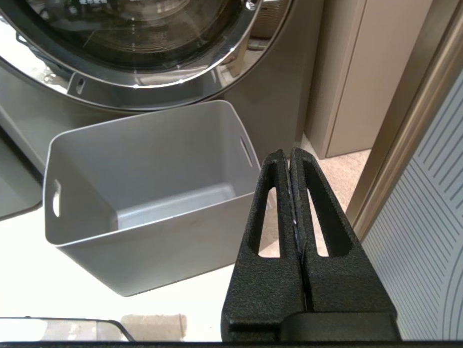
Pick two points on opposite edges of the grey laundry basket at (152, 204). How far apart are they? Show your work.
Actual size ≈ 36.3 cm
Endpoints: (133, 116), (170, 282)
Size in the image = √((170 − 133)² + (282 − 116)²) = 170 px
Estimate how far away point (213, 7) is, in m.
0.55
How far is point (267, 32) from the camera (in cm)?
60.5
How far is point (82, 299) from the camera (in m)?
0.71
